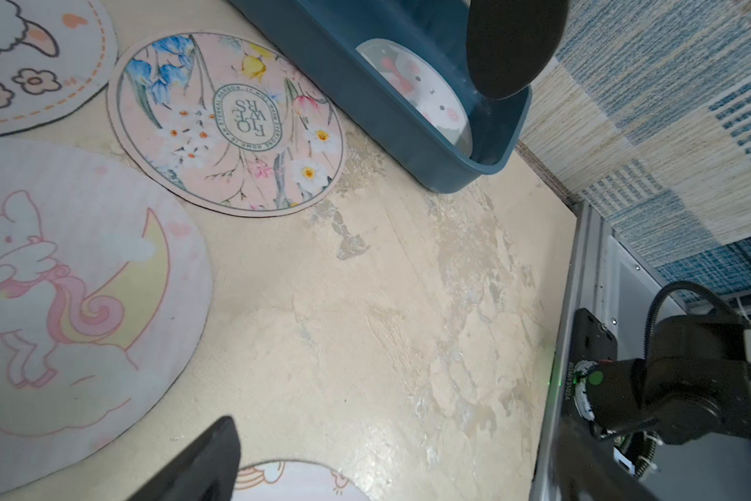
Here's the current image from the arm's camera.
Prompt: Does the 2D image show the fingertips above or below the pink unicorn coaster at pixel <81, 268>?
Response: Below.

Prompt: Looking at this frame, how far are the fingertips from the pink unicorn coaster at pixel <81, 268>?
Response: About 20.8 cm.

